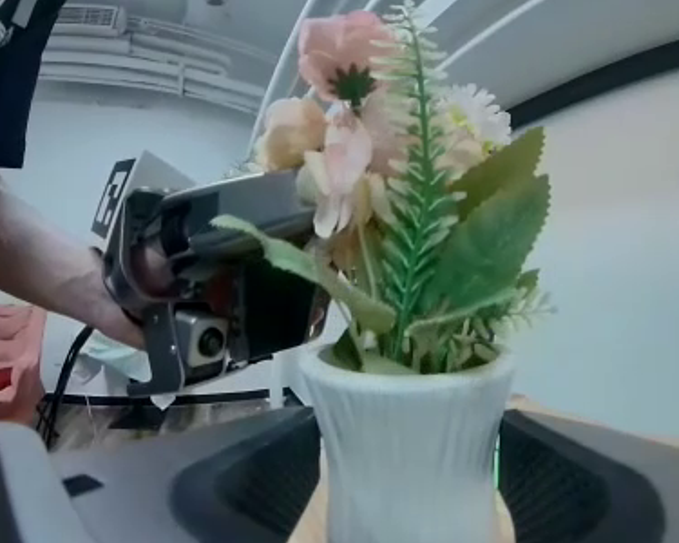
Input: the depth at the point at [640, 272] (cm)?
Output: 51.2 centimeters
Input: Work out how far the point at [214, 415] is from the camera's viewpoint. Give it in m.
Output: 2.184 meters
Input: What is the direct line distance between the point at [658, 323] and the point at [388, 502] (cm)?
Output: 97.6 centimeters
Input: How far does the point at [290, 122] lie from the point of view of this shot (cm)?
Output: 11.1 centimeters
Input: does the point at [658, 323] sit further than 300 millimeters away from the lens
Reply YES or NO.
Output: YES
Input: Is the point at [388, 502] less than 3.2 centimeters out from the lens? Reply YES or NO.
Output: NO
